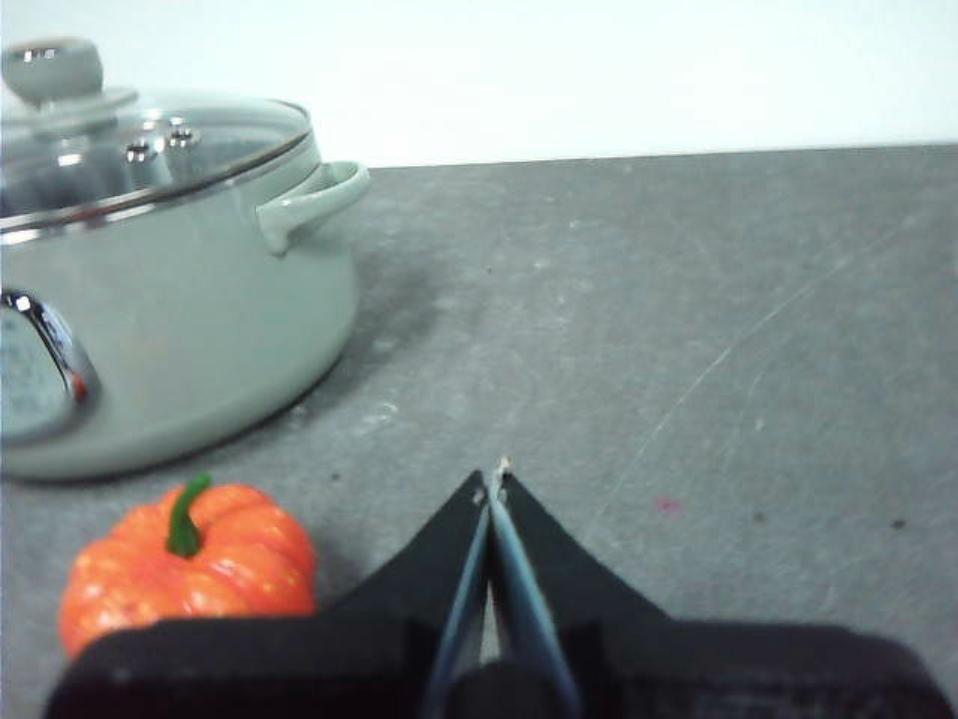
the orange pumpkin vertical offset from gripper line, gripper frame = Down 7.3 cm.
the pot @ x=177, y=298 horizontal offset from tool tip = Left 14.0 cm.
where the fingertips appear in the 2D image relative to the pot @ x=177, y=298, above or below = Below.
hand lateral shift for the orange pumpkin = Left 9.8 cm.
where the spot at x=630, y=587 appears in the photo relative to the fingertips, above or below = Below.
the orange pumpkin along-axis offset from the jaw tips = 7.6 cm.
